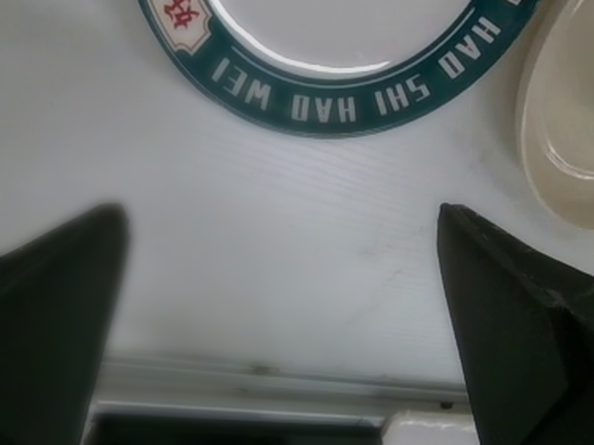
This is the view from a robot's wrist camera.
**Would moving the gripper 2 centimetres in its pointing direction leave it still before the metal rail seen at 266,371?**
yep

